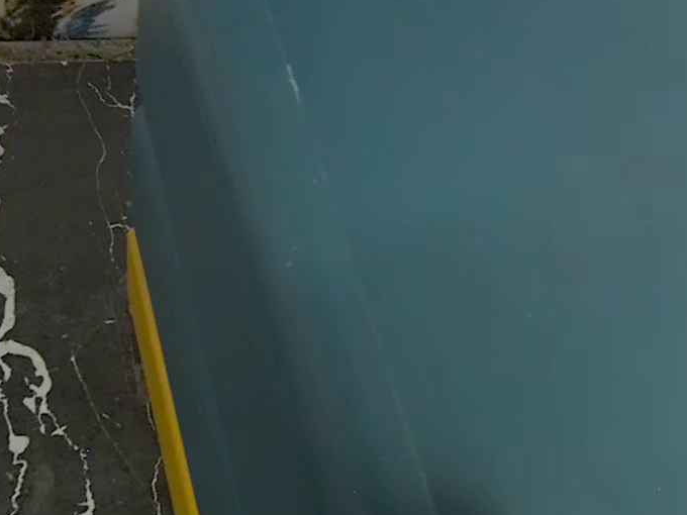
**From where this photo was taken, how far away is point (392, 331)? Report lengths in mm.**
110 millimetres

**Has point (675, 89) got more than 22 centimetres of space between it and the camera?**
no

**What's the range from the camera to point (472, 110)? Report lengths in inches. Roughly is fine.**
5 inches

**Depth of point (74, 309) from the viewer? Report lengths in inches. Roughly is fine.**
12 inches

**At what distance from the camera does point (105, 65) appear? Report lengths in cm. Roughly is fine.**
36 centimetres

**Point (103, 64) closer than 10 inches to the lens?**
no

